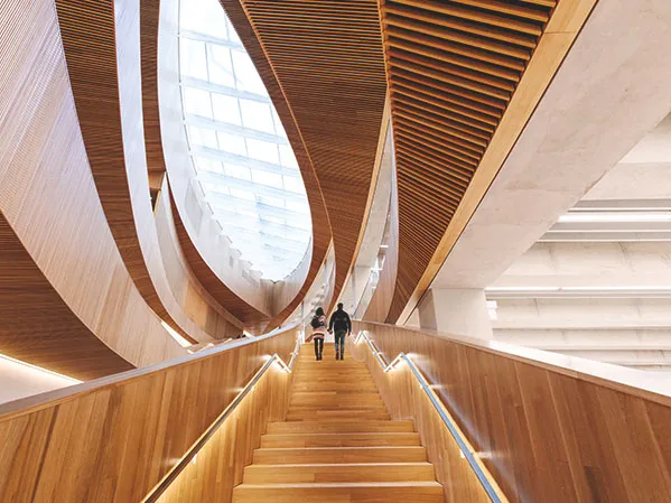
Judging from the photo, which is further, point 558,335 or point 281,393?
point 558,335

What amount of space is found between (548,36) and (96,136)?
18.1 ft

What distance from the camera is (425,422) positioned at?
3144 mm

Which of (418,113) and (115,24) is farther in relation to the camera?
(115,24)

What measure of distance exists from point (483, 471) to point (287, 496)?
1211 millimetres

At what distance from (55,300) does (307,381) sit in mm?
3575

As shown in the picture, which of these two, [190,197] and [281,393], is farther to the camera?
[190,197]

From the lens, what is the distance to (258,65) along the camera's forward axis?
4901 millimetres

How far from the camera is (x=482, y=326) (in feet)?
17.3

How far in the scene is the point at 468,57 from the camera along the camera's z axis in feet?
6.49

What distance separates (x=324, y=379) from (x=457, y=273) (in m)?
2.73

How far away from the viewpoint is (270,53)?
12.2ft

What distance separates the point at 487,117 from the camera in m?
2.20

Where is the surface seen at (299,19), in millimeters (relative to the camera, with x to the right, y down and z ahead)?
(-294, -1916, 3165)

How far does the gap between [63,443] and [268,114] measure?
34.7 feet

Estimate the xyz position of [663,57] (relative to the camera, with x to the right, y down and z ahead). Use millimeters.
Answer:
(1496, -882, 1721)

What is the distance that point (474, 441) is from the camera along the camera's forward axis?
6.90ft

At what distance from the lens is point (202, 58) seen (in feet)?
32.9

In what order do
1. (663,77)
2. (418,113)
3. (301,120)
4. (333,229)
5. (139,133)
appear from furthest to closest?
(333,229) → (139,133) → (301,120) → (418,113) → (663,77)

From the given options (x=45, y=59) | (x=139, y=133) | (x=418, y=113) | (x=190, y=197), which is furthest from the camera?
(x=190, y=197)

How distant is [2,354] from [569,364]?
5.70m

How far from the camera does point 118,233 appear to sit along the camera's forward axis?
6.25 metres

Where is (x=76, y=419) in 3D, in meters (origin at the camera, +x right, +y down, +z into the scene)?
(-0.79, 0.51, 1.18)
